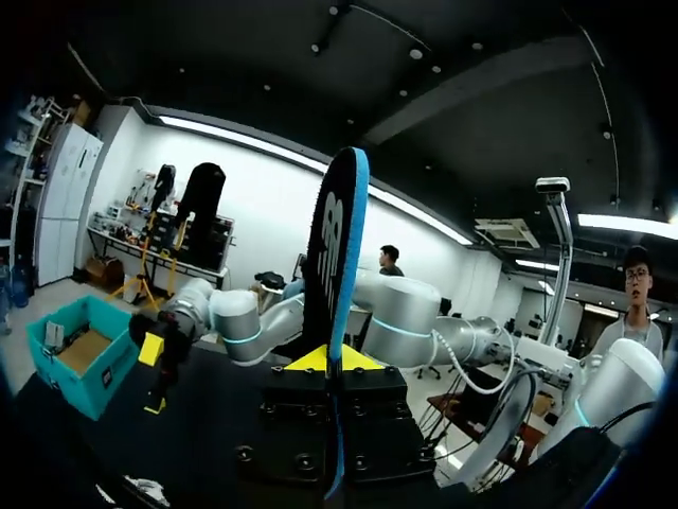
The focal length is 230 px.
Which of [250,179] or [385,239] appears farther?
[385,239]

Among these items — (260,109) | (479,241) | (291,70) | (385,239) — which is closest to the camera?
(291,70)

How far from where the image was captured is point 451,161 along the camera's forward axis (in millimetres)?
2944

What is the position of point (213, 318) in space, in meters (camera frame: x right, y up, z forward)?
(-0.272, -0.129, 0.427)

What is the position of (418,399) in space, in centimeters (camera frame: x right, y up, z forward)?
(99.2, -169.0, 221.0)

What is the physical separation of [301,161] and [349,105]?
1.076 metres

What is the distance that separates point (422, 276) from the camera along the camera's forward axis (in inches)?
160.77

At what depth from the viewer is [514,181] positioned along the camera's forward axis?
248.7 centimetres

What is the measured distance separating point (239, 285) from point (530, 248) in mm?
5020

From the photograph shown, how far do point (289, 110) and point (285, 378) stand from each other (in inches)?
135.75

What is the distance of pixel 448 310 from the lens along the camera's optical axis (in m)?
3.067

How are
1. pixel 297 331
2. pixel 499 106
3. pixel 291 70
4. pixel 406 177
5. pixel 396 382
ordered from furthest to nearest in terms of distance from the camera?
pixel 406 177, pixel 291 70, pixel 499 106, pixel 297 331, pixel 396 382

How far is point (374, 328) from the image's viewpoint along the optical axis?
1.297 ft

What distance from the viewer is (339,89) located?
7.445ft

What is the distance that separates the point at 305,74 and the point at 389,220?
268.1 centimetres

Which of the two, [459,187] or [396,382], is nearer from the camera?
[396,382]

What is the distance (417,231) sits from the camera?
13.028 feet

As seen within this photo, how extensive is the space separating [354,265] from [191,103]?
367.3 centimetres

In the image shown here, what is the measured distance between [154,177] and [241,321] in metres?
3.431

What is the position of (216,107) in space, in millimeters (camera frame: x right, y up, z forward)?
(-1701, 2146, 2271)

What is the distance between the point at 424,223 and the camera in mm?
4017

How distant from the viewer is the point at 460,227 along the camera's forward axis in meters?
3.901

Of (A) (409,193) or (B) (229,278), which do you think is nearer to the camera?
(B) (229,278)
